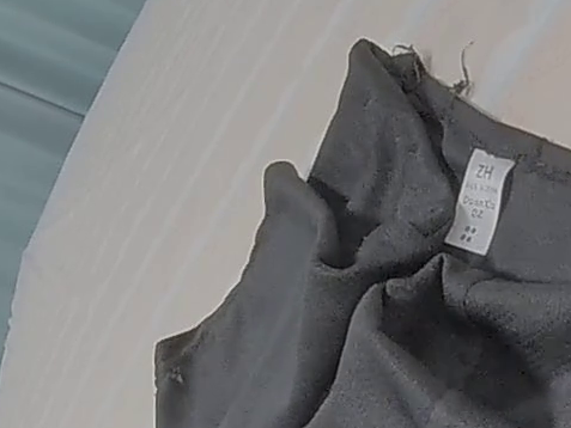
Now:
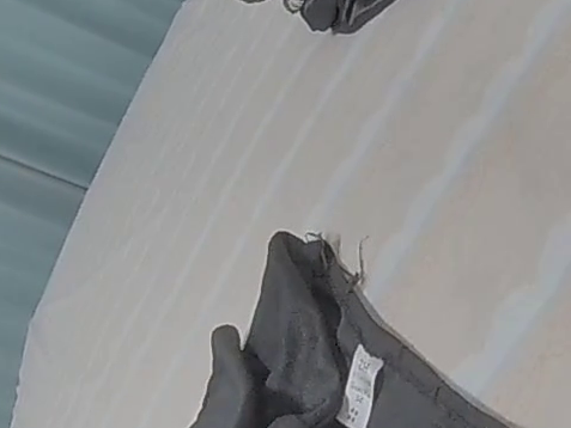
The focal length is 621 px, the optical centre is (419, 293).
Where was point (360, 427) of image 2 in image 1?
[481, 245]
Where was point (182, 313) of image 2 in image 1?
[209, 188]
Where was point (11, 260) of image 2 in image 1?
[6, 191]
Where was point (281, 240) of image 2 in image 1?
[365, 48]
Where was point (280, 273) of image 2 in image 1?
[367, 79]
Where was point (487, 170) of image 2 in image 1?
out of view
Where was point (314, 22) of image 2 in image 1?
out of view
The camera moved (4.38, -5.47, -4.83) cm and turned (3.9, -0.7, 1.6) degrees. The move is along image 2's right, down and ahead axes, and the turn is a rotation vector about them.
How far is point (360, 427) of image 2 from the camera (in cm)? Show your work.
Same point in image 1: (481, 245)
Lens distortion: small
Without the rotation = (481, 245) rotated by (-3.9, 0.7, -1.6) degrees = (488, 286)
Disparity in y = 286 − 427 = -141 px
Pixels from centre = 286 − 293 = -7 px
Depth = (focal length × move down − pixels from centre × move ahead) ÷ disparity = (621 × (-5.47) − (-7) × (-4.83)) ÷ (-141) = (-3396.87 − 33.81) ÷ (-141) = -3430.68 ÷ (-141) = 24.3 cm
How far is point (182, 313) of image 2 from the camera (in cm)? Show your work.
Same point in image 1: (209, 188)
Lens distortion: too large to triangulate
Depth ≈ 45.6 cm
